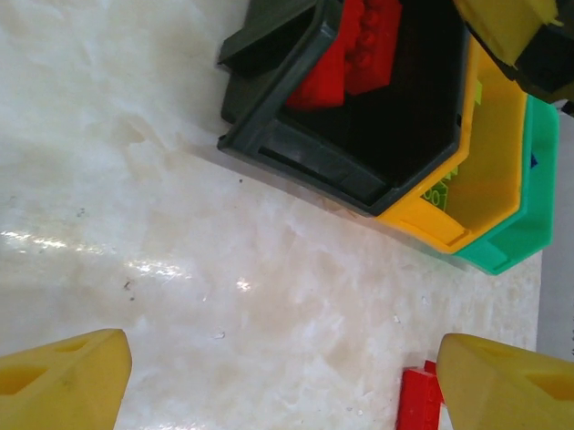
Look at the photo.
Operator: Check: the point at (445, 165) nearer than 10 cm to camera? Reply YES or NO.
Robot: NO
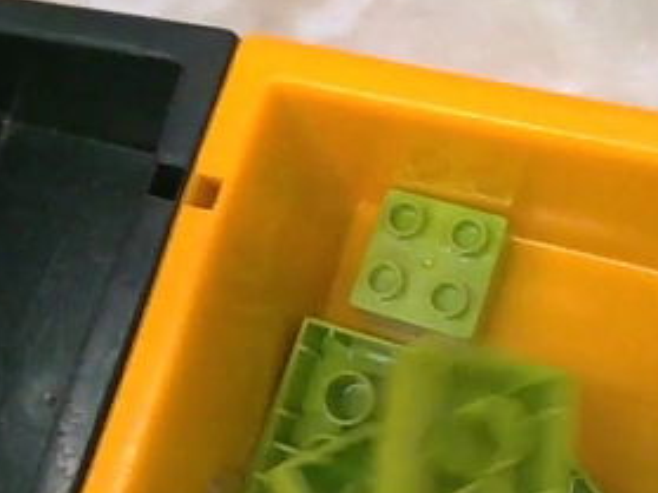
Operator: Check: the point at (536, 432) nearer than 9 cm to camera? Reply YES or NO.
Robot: NO
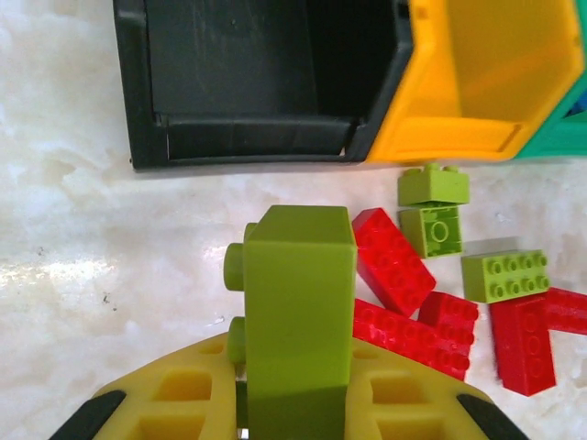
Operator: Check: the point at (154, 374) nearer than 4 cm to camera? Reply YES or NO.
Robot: NO
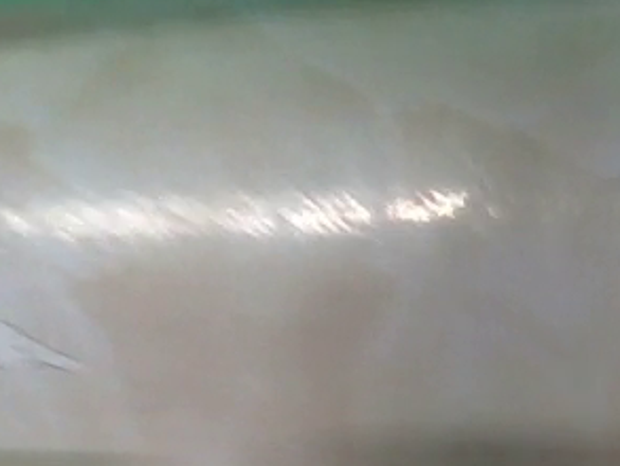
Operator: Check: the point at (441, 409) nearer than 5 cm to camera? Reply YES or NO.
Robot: NO
